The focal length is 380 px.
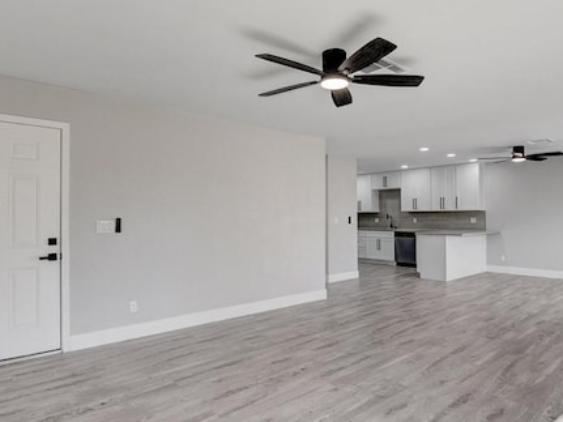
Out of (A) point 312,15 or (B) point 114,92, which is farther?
(B) point 114,92

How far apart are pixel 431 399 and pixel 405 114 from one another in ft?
10.8

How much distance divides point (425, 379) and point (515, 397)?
2.08ft

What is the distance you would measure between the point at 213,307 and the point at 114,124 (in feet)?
7.95

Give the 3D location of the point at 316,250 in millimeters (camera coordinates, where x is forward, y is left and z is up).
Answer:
(6070, -581, -637)

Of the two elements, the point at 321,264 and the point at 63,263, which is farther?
the point at 321,264

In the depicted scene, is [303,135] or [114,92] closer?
[114,92]

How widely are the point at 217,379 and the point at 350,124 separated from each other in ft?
12.0

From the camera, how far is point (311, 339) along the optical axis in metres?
4.06

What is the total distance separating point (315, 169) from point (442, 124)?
1.97 meters

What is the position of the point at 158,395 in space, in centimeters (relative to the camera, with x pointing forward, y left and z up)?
(285, 91, -138)

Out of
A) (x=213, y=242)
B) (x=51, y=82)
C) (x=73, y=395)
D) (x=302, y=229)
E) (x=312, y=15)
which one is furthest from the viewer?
(x=302, y=229)

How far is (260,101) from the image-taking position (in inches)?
167

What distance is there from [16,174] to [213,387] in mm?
2652

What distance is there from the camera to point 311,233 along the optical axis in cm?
599

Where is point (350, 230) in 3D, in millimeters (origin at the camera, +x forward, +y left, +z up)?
(8084, -1505, -430)

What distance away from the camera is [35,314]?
369 cm

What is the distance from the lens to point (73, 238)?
388 centimetres

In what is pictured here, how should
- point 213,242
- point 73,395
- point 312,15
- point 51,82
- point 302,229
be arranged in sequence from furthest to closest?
point 302,229 → point 213,242 → point 51,82 → point 73,395 → point 312,15

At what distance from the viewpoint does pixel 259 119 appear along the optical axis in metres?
5.00

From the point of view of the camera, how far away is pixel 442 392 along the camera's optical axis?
274cm

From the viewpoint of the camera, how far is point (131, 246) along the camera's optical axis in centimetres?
422

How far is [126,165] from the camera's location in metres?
4.21
